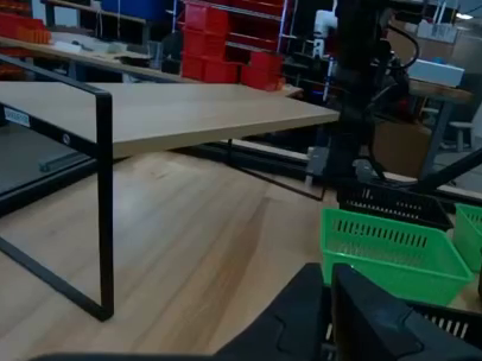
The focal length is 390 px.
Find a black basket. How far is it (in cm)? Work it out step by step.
Pixel: (369, 200)
Edges: (337, 193), (446, 215)
Size in the image = √((446 − 337)² + (215 − 193)²) = 111 px
True size ≈ 17.6 cm
Distance from the camera = focal length × true size ÷ size in the image = 390 × 17.6 ÷ 111 = 61.8 cm
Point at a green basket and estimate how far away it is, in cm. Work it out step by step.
Pixel: (401, 253)
Edges: (321, 244), (472, 274)
Size in the image = √((472 − 321)² + (274 − 244)²) = 154 px
True size ≈ 16.9 cm
Distance from the camera = focal length × true size ÷ size in the image = 390 × 16.9 ÷ 154 = 42.8 cm
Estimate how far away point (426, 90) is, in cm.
205.9
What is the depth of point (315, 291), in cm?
8.5
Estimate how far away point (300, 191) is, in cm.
65.5
